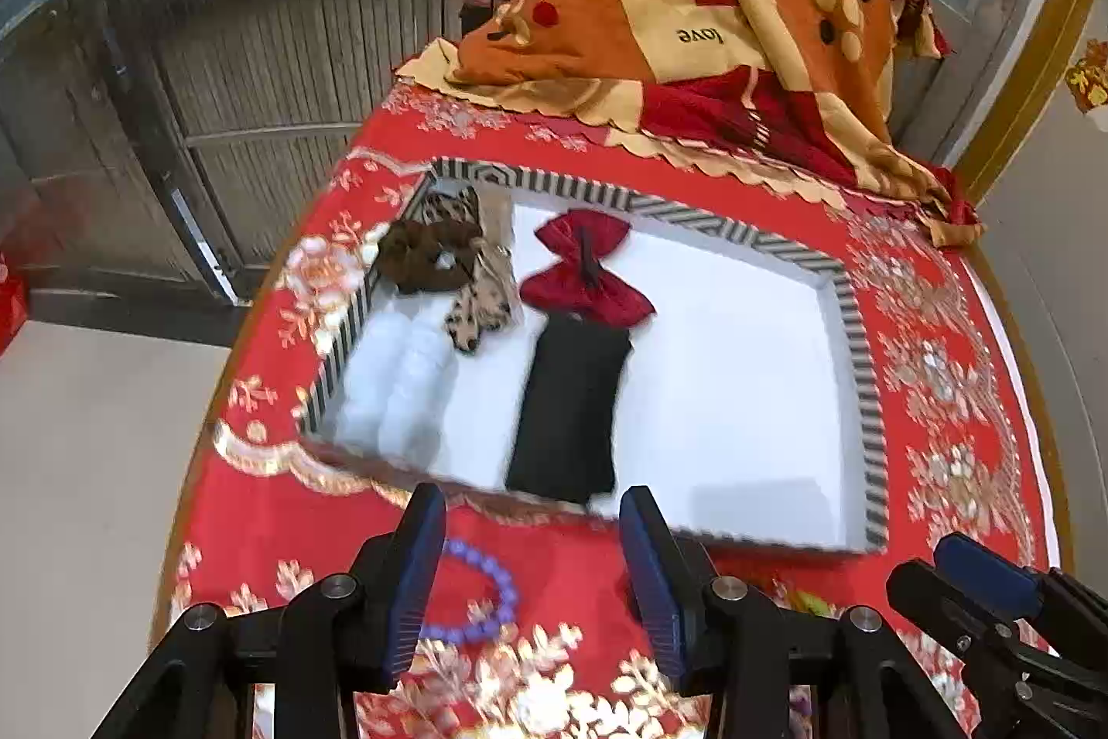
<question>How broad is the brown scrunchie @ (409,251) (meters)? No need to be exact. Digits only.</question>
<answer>0.04</answer>
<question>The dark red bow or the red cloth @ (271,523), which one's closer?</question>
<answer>red cloth</answer>
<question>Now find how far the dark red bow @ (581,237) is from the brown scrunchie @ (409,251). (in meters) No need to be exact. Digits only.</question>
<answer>0.11</answer>
